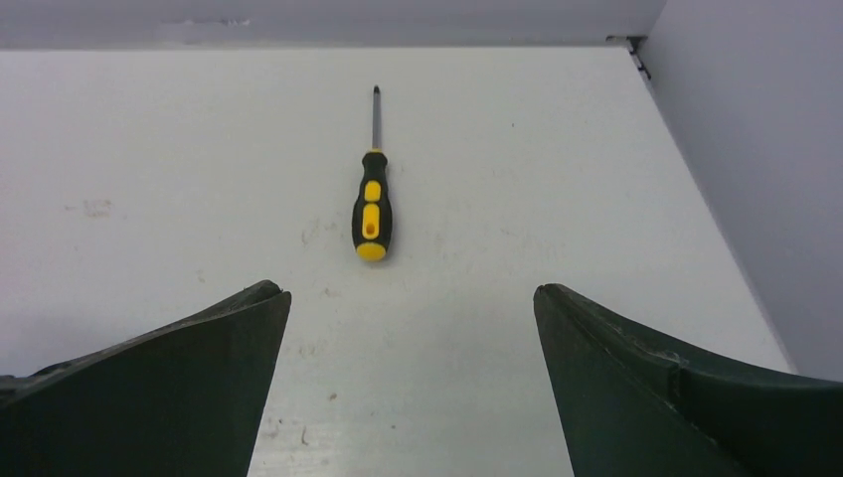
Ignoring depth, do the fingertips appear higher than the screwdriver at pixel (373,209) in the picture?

no

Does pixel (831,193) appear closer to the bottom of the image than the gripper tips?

no

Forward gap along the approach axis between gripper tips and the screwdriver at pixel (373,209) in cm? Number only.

13.7

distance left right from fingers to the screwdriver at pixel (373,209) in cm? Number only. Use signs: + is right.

-2.9

